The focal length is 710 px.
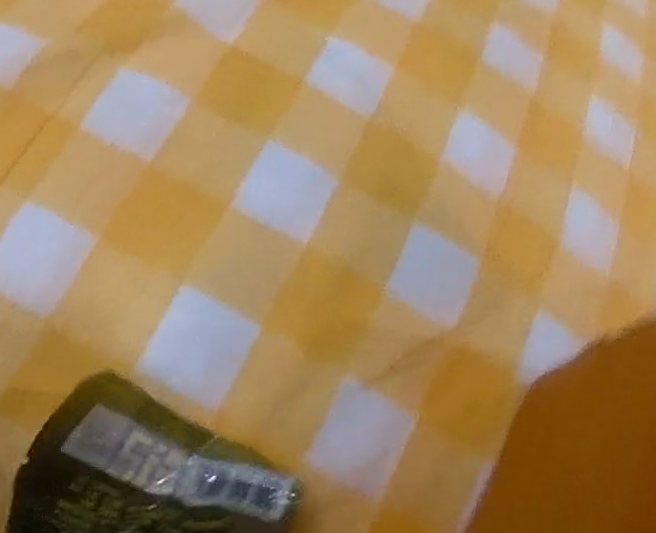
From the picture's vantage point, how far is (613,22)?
342mm

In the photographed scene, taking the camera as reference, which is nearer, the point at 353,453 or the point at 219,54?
the point at 353,453

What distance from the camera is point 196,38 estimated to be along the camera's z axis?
25.0 cm

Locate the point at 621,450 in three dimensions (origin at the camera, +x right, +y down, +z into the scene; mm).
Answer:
(74, 40, 163)

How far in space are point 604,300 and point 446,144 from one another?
0.083 m

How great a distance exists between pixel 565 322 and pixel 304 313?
10.0 cm

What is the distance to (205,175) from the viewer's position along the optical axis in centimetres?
22.8

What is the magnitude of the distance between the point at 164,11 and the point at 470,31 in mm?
128

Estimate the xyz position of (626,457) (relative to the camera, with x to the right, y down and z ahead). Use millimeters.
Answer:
(74, 41, 160)

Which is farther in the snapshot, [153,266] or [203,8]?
[203,8]

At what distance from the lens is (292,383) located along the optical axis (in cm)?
20.9

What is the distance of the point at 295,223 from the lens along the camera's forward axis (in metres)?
0.230

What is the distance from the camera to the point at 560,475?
183 millimetres

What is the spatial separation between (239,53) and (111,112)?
5.3 cm

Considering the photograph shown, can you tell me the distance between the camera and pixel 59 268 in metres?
0.201

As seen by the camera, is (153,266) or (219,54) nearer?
(153,266)

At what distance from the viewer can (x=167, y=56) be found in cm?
24.3

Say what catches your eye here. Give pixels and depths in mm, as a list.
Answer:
- orange box (625, 487): 152 mm
